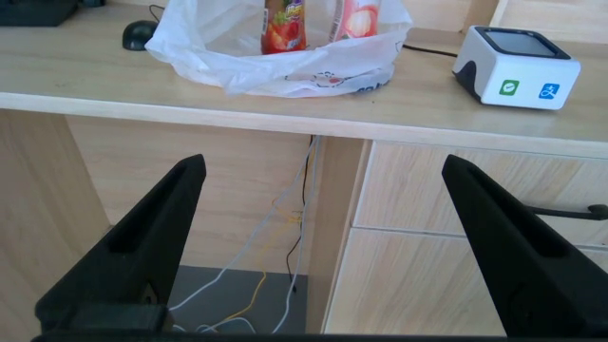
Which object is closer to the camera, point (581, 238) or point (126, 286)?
point (126, 286)

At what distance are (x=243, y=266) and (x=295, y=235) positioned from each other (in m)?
0.291

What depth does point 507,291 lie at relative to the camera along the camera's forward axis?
87mm

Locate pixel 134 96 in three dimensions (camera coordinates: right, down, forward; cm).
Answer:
(-17.8, -9.0, 33.2)

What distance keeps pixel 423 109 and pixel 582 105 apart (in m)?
0.209

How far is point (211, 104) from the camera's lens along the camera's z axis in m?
0.328

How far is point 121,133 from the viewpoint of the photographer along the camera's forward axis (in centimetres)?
87.5

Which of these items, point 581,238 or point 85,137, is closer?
point 581,238

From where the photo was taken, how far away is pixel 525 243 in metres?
0.083

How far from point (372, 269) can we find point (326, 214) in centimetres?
23.5

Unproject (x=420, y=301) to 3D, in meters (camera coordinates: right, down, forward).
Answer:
(0.194, 0.197, 0.498)

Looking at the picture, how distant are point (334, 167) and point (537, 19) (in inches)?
21.13

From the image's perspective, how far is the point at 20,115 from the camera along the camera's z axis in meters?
0.726

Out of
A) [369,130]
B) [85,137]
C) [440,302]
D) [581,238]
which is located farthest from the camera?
[85,137]

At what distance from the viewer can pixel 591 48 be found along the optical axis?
1.828ft

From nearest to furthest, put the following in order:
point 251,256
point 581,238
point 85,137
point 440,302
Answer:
1. point 581,238
2. point 440,302
3. point 85,137
4. point 251,256

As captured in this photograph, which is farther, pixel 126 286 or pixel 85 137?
pixel 85 137

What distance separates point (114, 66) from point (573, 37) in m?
0.863

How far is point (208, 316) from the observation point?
108.3 centimetres

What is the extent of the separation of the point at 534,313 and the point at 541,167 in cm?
33.8

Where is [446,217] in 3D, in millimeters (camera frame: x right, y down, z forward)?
(187, 48, 397)

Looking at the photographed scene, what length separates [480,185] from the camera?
4.32 inches

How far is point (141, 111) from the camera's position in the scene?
0.322 metres
